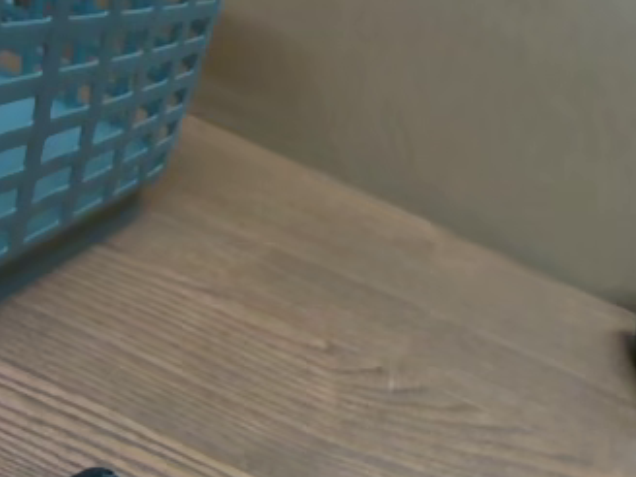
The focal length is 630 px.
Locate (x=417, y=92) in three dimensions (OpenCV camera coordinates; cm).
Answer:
(9.6, -13.8, 60.0)

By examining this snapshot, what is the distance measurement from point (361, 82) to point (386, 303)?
0.811ft

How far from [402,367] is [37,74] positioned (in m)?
0.256

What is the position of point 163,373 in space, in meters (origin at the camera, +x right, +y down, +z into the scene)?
(-0.080, 0.072, 0.349)

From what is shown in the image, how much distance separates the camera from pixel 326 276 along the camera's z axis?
0.481 metres

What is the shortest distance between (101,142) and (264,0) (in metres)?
0.330

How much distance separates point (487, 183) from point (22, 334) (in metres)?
0.417

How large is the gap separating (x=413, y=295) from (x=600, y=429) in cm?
17.1

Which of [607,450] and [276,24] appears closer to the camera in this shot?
[607,450]

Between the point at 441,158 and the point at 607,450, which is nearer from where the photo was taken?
the point at 607,450

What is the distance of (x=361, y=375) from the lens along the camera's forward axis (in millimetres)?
391

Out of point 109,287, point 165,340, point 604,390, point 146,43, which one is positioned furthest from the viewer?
point 604,390

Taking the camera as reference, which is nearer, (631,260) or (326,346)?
(326,346)

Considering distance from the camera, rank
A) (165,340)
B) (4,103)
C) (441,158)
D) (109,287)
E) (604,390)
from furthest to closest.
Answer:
(441,158) > (604,390) > (109,287) > (165,340) > (4,103)

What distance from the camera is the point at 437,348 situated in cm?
43.8

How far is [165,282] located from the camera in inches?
16.53

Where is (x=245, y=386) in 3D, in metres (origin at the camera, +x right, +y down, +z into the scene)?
(-0.039, 0.082, 0.355)

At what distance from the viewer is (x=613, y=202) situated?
1.840 ft

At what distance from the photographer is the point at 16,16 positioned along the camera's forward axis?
10.46 inches

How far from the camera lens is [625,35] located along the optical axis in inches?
20.16

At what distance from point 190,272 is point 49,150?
13.5cm

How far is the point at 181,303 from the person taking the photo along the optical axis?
0.404 m

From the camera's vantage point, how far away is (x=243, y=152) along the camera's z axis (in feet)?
2.091
